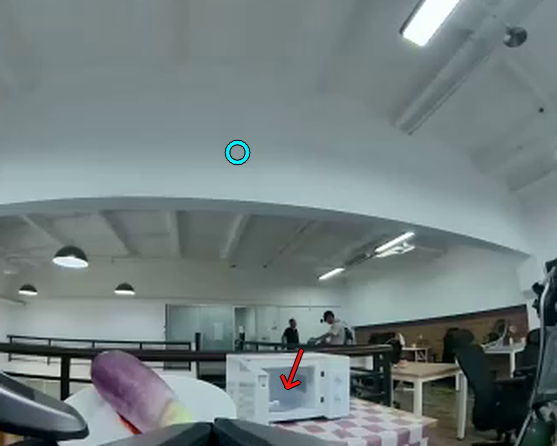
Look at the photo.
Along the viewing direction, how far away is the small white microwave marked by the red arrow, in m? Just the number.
1.08
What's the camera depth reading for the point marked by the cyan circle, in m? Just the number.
2.38
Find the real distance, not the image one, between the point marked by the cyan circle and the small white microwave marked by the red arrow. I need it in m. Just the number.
1.98
